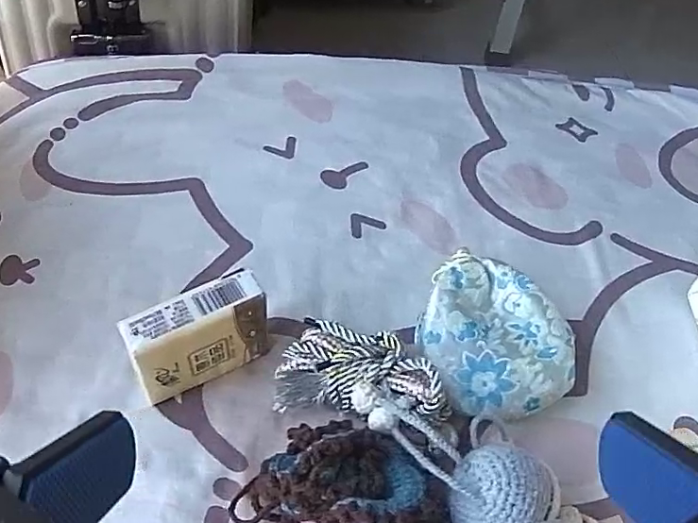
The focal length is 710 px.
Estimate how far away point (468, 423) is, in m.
0.378
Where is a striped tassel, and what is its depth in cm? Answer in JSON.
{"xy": [349, 370], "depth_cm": 35.3}
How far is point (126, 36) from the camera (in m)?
0.555
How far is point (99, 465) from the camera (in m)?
0.118
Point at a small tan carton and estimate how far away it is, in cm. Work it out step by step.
Position in the image: (195, 347)
Endpoints: (132, 367), (267, 306)
Apparent span = √((267 - 132)² + (367 - 306)²) = 148 px
Actual span ≈ 7.6 cm
Depth = focal length · actual span / apparent span = 710 · 7.6 / 148 = 36.5 cm
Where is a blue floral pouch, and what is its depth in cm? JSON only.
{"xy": [497, 337], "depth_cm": 38.4}
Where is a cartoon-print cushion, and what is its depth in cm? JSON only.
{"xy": [276, 171], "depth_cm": 48.1}
